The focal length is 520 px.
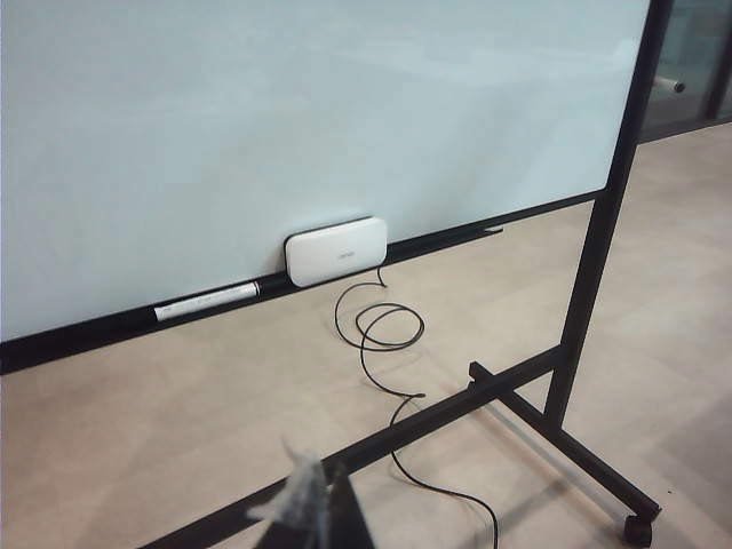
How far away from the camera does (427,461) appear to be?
1.22m

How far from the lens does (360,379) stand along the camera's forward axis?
1474 mm

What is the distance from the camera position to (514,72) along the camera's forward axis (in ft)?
2.19

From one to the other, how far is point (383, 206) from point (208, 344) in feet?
3.74

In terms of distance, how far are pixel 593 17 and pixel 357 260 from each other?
1.519ft

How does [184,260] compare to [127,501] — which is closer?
[184,260]

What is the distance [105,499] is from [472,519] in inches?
31.03

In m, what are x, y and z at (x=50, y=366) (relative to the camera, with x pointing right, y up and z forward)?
(-0.940, -0.263, 1.511)

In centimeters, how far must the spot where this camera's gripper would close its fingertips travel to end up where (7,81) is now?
44.4

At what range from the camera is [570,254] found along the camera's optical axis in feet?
7.19

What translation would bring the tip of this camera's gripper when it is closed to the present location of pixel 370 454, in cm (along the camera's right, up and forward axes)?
(0.0, -24.7, 73.4)

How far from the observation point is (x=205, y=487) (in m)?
1.16

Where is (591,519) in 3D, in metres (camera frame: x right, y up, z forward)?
(0.454, -0.513, 1.097)

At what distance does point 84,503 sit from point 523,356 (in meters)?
1.19

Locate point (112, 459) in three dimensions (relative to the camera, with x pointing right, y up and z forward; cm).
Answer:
(-61.6, -42.9, 122.2)

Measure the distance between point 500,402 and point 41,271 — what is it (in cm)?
117.8

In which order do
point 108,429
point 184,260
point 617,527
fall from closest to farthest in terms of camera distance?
point 184,260
point 617,527
point 108,429

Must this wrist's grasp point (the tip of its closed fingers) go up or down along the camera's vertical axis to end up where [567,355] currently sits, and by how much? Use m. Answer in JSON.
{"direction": "down", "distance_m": 0.128}

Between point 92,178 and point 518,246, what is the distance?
6.553 feet

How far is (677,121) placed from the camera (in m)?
3.78

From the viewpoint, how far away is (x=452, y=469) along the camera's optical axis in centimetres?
120.4

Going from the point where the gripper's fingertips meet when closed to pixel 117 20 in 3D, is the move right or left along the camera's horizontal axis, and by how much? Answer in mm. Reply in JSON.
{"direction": "left", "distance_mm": 197}

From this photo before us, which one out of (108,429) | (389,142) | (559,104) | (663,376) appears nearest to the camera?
(389,142)

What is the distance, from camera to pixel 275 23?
482 millimetres

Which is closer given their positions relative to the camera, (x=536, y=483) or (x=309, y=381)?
(x=536, y=483)

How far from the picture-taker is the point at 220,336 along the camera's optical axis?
5.396 ft
